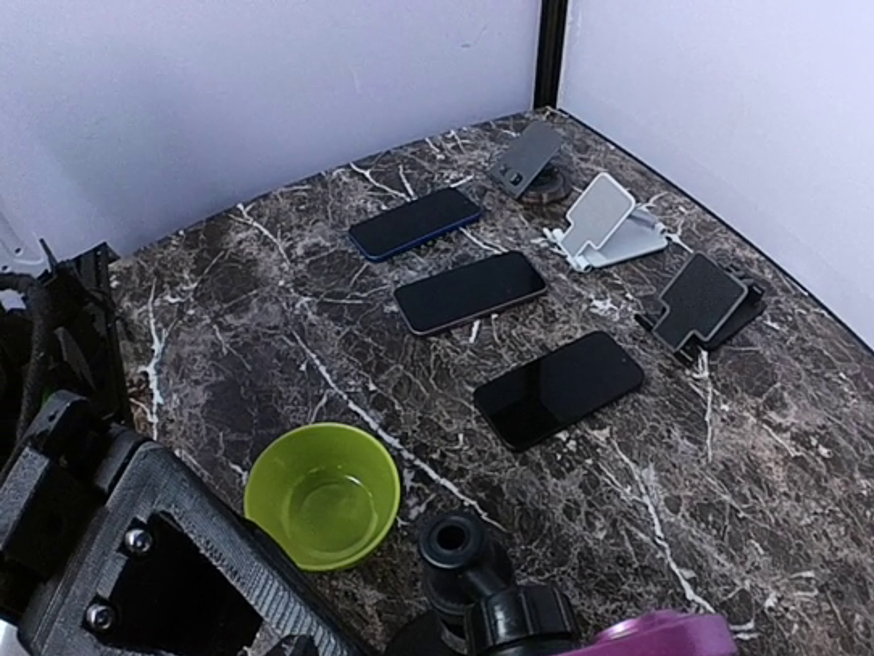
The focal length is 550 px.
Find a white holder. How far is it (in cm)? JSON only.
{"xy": [589, 240], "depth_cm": 56.7}
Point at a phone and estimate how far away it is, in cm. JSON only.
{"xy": [550, 394], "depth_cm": 47.9}
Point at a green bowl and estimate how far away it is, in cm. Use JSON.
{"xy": [324, 487], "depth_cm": 40.7}
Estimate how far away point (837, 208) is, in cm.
53.0
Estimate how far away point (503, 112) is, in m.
0.85
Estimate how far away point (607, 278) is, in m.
0.58
